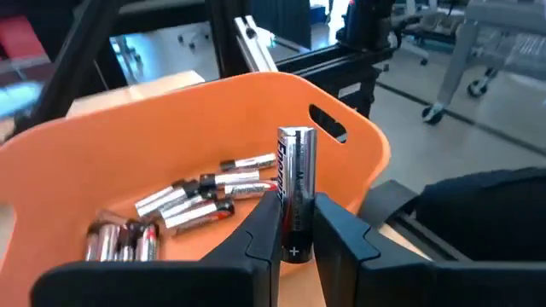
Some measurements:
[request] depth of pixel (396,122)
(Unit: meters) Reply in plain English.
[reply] The depth of pixel (396,122) is 1.713 m.
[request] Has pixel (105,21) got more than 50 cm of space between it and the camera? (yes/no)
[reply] no
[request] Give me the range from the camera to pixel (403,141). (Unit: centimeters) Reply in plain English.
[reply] Pixel (403,141) appears at a camera distance of 155.4 cm.
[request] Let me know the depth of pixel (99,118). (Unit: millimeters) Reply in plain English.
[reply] The camera is separated from pixel (99,118) by 192 mm.
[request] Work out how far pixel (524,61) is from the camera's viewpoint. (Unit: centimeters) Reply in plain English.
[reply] Seen from the camera, pixel (524,61) lies at a depth of 130.3 cm.
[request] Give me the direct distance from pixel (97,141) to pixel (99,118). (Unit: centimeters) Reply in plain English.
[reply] A string stretched from pixel (97,141) to pixel (99,118) would measure 1.7 cm.
